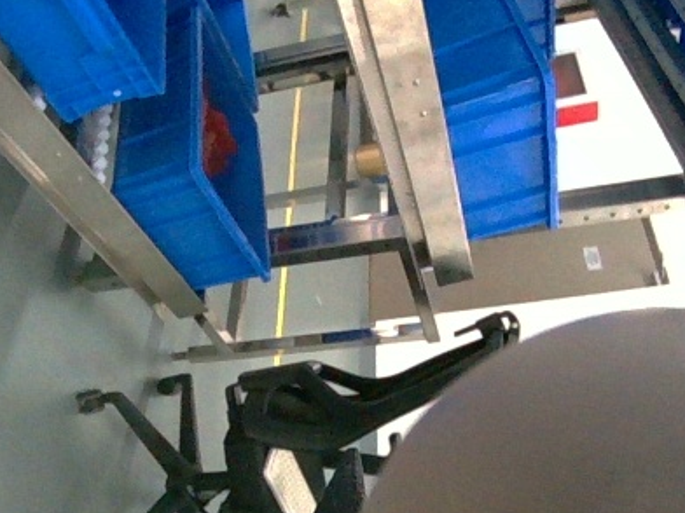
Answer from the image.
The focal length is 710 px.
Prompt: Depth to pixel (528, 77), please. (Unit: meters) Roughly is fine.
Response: 1.03

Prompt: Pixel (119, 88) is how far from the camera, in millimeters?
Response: 1120

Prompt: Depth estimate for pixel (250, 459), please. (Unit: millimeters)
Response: 1646

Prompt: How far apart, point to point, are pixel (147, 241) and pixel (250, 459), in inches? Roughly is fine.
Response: 24

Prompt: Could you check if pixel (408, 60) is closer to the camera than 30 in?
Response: No.

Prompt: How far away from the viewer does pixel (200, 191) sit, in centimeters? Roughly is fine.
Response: 129

